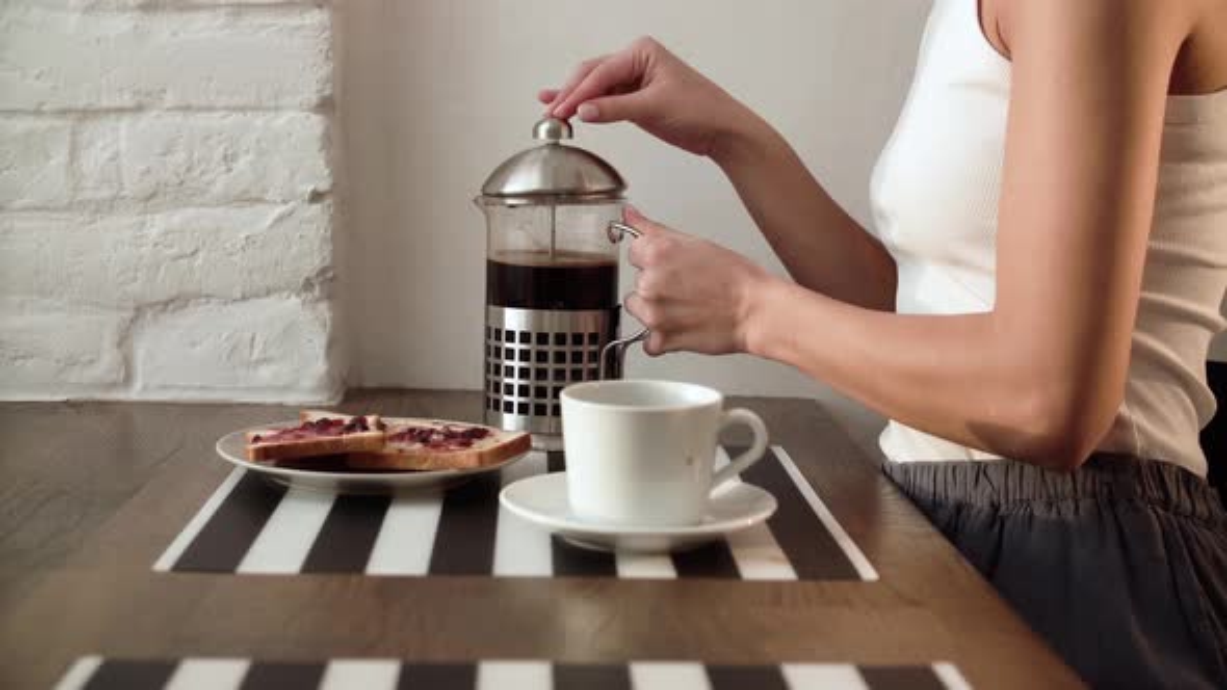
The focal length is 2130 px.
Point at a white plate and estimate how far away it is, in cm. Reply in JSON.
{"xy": [346, 479], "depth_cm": 135.2}
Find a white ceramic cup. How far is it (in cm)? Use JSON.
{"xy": [647, 449], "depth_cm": 126.4}
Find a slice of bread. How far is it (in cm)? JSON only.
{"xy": [441, 445], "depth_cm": 141.6}
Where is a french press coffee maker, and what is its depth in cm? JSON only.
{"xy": [550, 281], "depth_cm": 155.6}
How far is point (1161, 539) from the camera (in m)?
1.397
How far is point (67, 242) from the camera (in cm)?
176.1
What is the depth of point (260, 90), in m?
1.746
